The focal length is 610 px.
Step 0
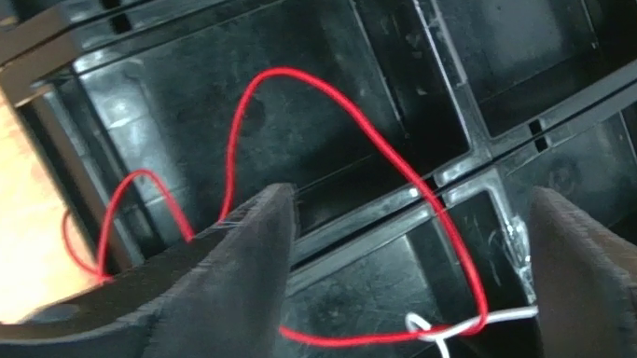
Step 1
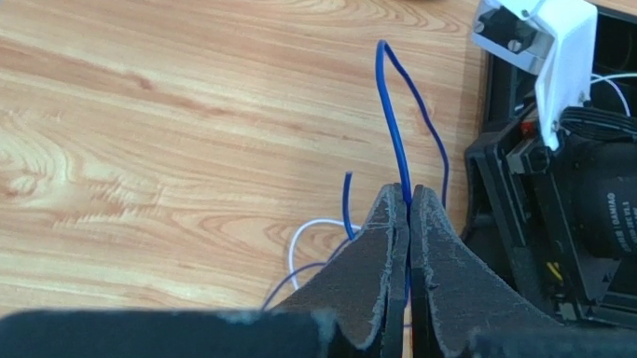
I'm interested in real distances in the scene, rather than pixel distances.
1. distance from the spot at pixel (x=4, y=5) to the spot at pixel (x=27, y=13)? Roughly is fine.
17 mm
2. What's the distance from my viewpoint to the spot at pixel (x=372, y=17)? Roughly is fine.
505 mm
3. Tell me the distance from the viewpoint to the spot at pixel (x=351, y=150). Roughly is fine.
456 mm
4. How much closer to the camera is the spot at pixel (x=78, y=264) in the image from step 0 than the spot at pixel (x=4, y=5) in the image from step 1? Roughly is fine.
146 mm
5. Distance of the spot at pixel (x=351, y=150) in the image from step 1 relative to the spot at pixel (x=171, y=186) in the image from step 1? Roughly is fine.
128 mm
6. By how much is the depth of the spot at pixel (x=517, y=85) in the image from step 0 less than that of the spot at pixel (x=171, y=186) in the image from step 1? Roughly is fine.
59 mm
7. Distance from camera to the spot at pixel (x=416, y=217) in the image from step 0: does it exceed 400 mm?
No
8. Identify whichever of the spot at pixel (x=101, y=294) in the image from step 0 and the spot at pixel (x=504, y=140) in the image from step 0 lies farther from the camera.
The spot at pixel (x=504, y=140) in the image from step 0
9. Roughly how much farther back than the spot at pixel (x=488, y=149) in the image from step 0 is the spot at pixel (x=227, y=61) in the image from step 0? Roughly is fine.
42 mm
